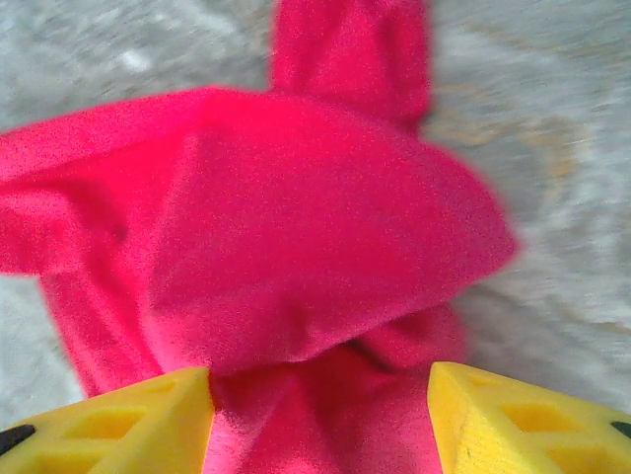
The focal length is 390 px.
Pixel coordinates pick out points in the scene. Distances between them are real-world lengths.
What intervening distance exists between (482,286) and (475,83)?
104mm

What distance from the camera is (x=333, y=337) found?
15.2 cm

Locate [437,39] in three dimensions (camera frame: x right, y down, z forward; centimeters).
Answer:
(6.4, -10.5, 20.2)

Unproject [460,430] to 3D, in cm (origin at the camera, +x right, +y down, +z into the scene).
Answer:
(2.8, 3.8, 7.5)

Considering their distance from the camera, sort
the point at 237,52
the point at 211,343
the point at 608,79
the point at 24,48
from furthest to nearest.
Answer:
the point at 24,48
the point at 237,52
the point at 608,79
the point at 211,343

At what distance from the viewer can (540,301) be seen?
188mm

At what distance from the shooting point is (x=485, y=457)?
65mm

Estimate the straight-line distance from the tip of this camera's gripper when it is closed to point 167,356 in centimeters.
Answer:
7.9

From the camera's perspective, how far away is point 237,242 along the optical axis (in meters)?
0.168

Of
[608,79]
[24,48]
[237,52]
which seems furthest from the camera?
[24,48]

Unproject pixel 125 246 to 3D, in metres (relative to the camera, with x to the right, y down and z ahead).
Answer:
(-0.137, 0.006, 0.275)

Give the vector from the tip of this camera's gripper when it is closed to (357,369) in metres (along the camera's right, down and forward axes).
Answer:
(0.016, 0.019, 0.065)

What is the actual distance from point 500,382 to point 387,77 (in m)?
0.168

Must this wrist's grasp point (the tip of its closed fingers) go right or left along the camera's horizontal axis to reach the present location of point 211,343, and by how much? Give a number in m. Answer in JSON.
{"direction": "left", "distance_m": 0.040}

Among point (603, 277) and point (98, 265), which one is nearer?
point (603, 277)

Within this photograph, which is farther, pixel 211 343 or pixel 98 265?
pixel 98 265

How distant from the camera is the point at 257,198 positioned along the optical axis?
0.181 m

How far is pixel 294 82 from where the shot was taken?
0.208 m

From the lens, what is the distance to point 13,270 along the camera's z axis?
0.302 meters

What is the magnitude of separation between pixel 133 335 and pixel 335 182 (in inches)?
7.33

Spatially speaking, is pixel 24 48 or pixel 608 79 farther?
pixel 24 48

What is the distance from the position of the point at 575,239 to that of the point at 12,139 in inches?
13.30

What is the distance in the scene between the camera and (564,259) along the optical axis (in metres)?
0.183

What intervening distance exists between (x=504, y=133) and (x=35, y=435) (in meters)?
0.208

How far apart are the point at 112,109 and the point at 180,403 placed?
0.226m

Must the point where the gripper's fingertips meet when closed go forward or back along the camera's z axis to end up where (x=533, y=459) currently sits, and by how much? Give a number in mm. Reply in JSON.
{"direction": "back", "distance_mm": 40}

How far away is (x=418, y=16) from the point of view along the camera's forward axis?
202 millimetres
